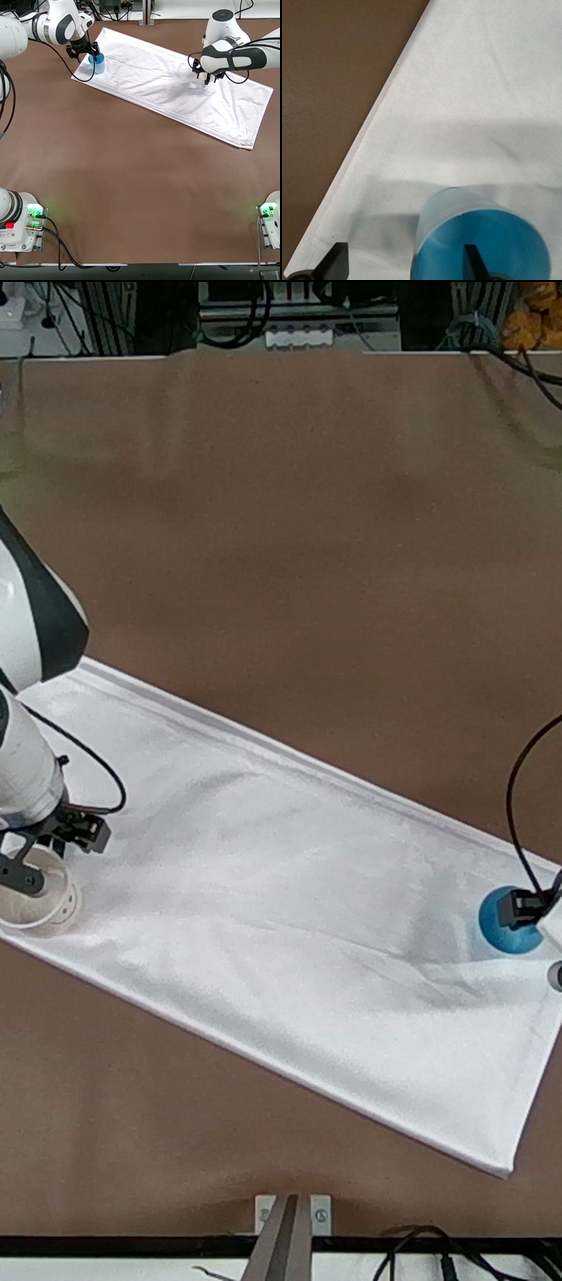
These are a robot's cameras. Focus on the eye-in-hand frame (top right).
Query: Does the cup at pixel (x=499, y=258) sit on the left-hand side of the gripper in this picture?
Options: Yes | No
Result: No
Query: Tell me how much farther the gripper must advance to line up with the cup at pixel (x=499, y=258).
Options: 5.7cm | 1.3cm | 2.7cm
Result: 1.3cm
